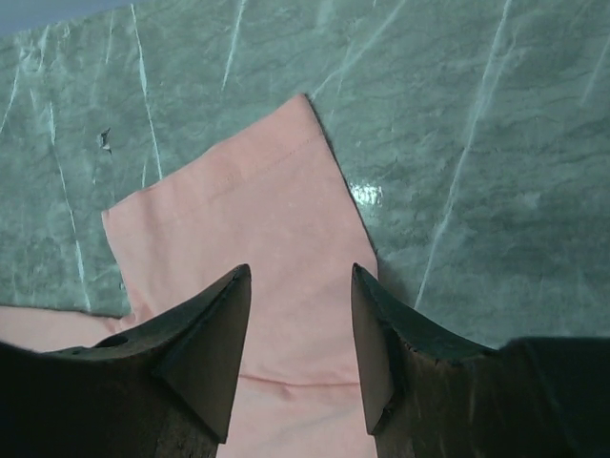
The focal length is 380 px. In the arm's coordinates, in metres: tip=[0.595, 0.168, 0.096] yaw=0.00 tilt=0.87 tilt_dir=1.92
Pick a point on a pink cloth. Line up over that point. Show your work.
Pink cloth: at (263, 200)
Going straight down, the gripper lands at: (351, 250)
Offset right in the picture ~ -0.055 m
Offset up in the picture ~ 0.028 m
Picture right, in the arm's axes = (cos(yaw), sin(yaw)) = (cos(0.00), sin(0.00)) = (1.000, 0.000)
Picture up, in the arm's axes = (-sin(yaw), cos(yaw)) = (0.000, 1.000)
Move = offset right * picture right + offset up * picture up = -0.055 * (1.000, 0.000) + 0.028 * (0.000, 1.000) = (-0.055, 0.028) m
Goal = tip + move = (0.595, 0.168) + (-0.055, 0.028) = (0.540, 0.196) m
Distance to move = sqrt((-0.055)**2 + 0.028**2) = 0.062 m
Lined up to begin with (within 0.02 m)? 0.062 >= 0.02, so no
